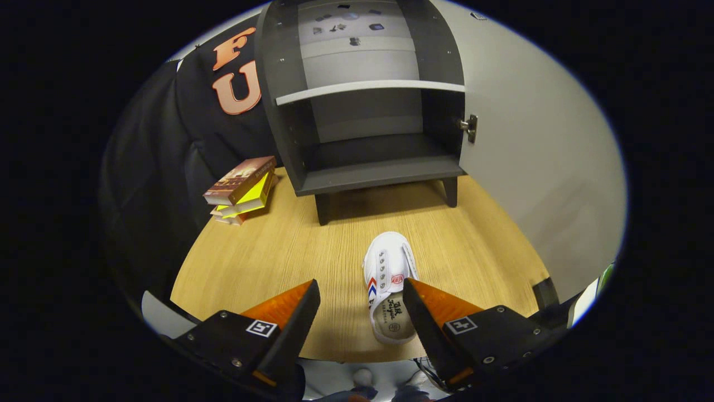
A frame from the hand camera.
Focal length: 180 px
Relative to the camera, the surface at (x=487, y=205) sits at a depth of 0.41 m.
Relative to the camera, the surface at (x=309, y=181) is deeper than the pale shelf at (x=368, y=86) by 0.15 m.
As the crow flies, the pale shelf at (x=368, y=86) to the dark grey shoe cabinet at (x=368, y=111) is 0.32 m.
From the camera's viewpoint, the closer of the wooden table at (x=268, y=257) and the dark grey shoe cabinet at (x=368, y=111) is the wooden table.
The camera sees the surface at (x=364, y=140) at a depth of 0.54 m.
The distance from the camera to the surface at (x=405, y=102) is 0.48 m.
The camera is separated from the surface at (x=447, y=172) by 0.35 m.
